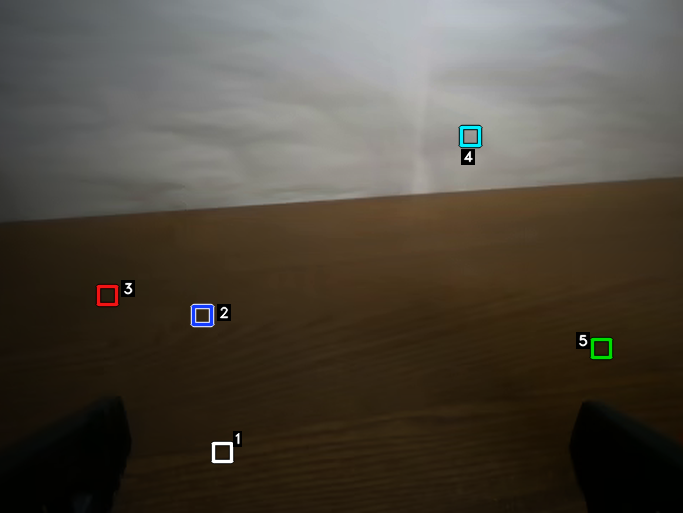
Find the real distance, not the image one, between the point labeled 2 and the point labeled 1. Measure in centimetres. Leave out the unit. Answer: 15.5
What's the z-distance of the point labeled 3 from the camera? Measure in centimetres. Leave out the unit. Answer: 44.8
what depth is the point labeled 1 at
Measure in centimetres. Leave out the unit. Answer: 29.4
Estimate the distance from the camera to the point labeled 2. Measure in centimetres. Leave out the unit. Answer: 42.2
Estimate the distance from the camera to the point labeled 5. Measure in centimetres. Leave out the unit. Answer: 38.7
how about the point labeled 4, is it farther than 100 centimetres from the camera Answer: Nope
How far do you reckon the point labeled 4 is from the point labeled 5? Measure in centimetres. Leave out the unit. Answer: 36.5
